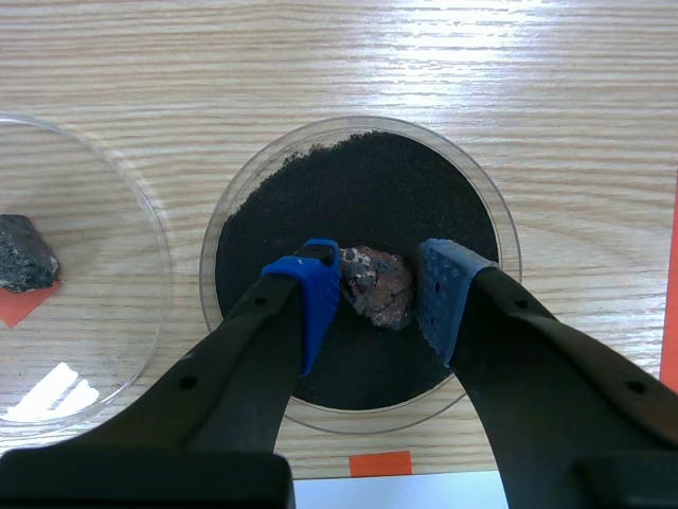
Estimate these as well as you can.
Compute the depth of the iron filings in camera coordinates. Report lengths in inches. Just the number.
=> 4.9
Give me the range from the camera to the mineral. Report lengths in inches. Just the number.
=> 5.5
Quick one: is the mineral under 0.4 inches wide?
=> Nope.
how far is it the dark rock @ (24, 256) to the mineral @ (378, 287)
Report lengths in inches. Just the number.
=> 4.0
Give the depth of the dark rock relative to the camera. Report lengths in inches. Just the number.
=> 4.3
